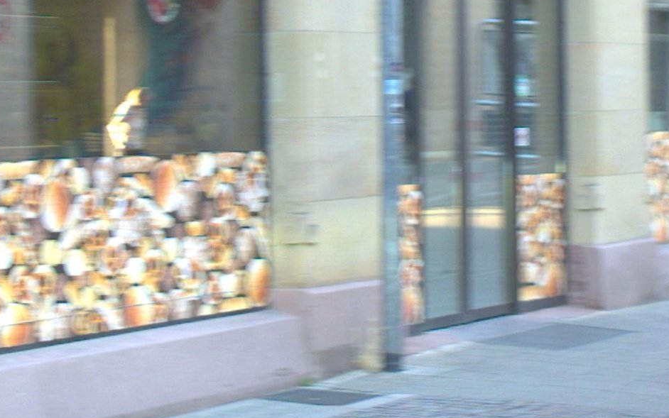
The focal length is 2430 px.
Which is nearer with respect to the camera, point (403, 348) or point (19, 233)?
point (19, 233)

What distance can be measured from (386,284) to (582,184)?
3469mm

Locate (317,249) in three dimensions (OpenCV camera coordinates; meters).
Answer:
(-0.09, 0.21, 12.49)

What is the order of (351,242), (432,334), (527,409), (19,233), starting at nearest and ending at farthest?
(19,233), (527,409), (351,242), (432,334)

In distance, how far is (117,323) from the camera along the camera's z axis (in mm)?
11119

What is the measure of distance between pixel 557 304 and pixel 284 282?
3609 mm

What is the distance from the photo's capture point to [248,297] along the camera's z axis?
12206mm

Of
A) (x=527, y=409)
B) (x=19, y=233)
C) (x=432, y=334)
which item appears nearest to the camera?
(x=19, y=233)

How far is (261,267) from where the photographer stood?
12285mm

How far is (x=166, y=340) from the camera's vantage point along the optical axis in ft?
37.6

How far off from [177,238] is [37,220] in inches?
42.8

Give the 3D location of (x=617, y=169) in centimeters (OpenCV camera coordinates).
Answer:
(186, -26, 1615)

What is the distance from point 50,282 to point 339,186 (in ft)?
7.81

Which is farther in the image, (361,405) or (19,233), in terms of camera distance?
(361,405)

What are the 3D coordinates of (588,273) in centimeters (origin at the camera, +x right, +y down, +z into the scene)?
(167, 42, 1618)

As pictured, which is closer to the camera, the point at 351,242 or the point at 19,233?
the point at 19,233

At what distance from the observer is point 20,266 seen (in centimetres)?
1046

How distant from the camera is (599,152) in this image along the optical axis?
1613cm

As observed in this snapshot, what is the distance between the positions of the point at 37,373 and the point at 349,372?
2.62 m

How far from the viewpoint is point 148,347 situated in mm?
11255

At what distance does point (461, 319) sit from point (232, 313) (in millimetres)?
2838

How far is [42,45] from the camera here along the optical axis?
30700mm

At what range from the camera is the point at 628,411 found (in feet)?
38.9
